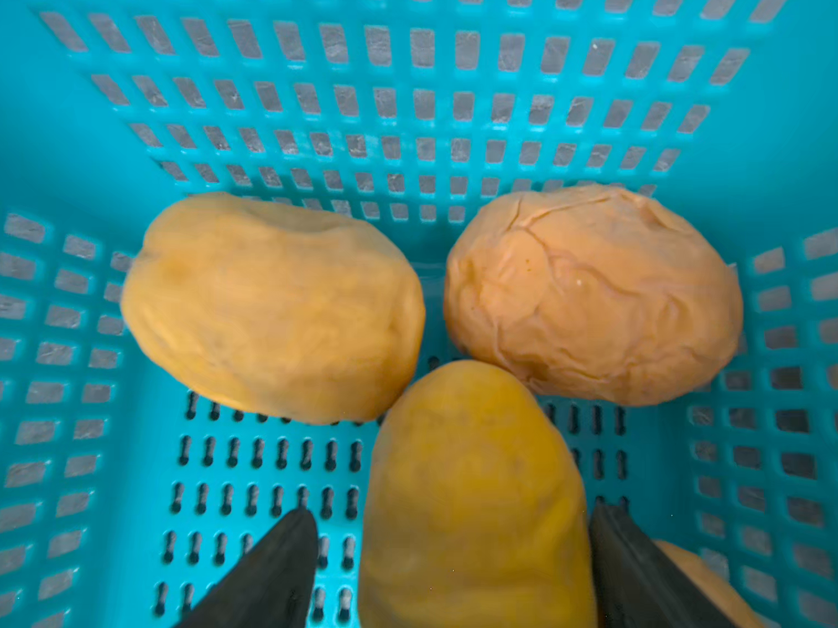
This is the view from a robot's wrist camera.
### Suppose a sheet of paper hides the photo's right half. Would most of the potato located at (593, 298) be hidden?
yes

### Relative to the potato, is steering to the right a move away from or toward it?
toward

